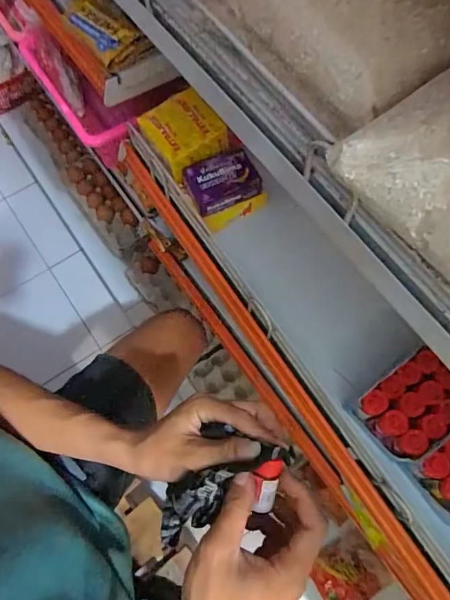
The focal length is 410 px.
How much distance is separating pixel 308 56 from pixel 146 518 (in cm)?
61.8

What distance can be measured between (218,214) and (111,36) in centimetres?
23.8

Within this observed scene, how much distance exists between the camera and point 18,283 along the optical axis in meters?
1.153

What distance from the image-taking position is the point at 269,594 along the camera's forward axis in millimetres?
269

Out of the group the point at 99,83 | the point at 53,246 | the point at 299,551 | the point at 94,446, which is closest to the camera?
the point at 299,551

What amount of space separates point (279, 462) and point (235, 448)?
36mm

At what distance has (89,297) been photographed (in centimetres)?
116.9

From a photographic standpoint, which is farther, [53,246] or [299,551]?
[53,246]

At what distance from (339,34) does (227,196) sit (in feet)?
0.992

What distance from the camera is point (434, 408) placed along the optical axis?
42.4cm

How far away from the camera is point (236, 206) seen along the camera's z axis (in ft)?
1.772

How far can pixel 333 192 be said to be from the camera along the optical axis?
10.88 inches

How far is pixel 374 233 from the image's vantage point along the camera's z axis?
26.2 cm

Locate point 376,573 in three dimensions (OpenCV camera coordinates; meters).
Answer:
(0.299, 0.552, 0.808)

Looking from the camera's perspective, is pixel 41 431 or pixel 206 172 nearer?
pixel 41 431

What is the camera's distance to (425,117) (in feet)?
0.641

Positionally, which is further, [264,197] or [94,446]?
[264,197]

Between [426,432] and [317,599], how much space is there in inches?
24.36

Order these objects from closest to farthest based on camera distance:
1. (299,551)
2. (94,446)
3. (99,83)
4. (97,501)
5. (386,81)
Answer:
(386,81), (299,551), (94,446), (97,501), (99,83)

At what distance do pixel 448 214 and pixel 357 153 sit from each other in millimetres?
49

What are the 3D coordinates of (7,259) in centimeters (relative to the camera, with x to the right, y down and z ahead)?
(-66.7, -11.6, 121.2)

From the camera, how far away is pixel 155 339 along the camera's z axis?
0.654 metres

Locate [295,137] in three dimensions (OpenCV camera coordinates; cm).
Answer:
(4.2, -10.1, 27.2)
